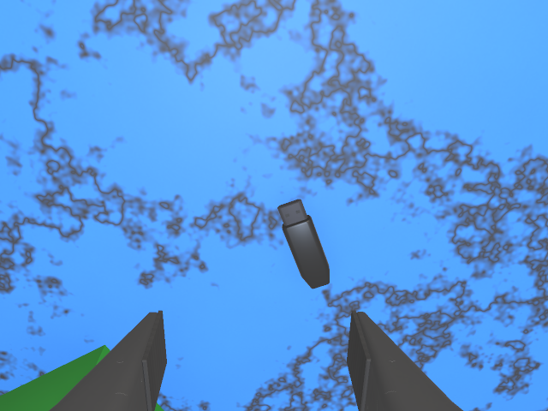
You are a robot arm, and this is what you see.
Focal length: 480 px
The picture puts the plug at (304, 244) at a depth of 15.8 cm.
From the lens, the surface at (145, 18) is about 13.4 cm away.
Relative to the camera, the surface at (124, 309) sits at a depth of 17.4 cm.
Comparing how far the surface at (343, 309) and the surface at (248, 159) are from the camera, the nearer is the surface at (248, 159).
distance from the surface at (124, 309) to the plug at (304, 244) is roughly 7.1 cm
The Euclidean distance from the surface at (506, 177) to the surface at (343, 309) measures 7.2 cm.
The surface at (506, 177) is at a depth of 15.6 cm.
